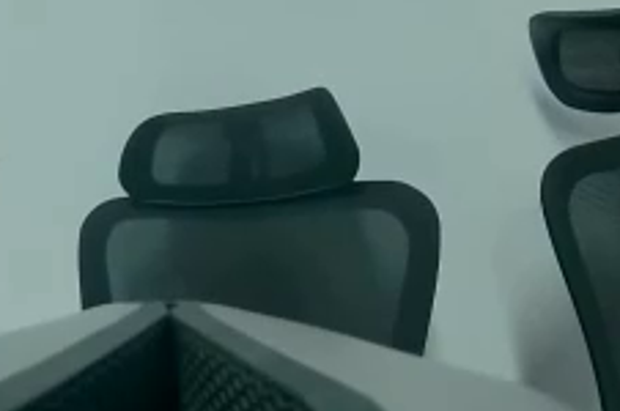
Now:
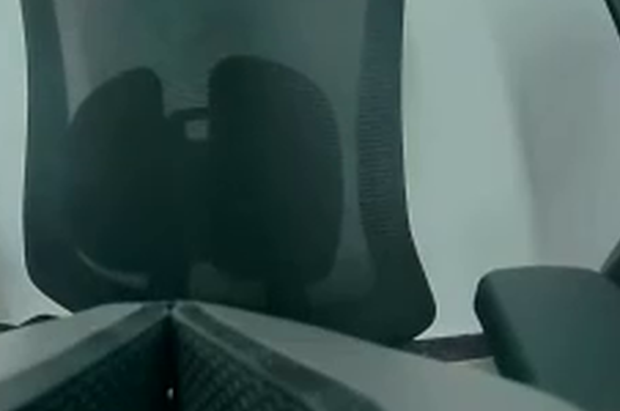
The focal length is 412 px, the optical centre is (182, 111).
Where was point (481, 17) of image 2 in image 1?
[496, 295]
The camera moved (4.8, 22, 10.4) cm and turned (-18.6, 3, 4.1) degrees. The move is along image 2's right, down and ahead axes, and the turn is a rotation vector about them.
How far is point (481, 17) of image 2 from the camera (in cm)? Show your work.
Match in image 1: (496, 295)
Lens distortion: too large to triangulate
Depth by eye ~ 55.8 cm
